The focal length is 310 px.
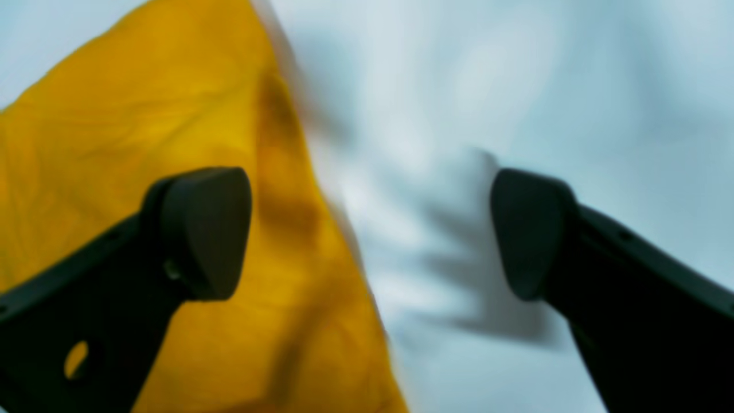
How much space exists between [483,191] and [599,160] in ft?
0.143

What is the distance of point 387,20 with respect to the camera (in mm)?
135

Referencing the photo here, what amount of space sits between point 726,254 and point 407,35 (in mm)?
147

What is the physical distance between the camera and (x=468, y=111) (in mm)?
130

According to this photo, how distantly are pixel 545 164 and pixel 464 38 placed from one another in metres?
0.061

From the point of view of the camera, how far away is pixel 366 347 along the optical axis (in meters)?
0.146

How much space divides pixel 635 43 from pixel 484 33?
5.3 cm

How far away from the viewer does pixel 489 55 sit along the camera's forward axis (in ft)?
0.414

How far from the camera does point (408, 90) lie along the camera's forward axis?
136 millimetres

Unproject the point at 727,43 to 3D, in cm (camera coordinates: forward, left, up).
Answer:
(10.7, -12.6, 5.7)

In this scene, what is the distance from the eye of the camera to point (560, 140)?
123 millimetres

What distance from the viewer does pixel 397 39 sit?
0.135 m

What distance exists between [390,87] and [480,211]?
6.7cm

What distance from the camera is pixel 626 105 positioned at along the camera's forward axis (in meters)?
0.116

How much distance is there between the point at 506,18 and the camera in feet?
0.405

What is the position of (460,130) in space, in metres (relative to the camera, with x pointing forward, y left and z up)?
(0.132, -0.039, 0.032)

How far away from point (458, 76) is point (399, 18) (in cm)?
3.6

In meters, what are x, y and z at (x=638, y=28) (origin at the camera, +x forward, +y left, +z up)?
(0.113, -0.099, 0.065)
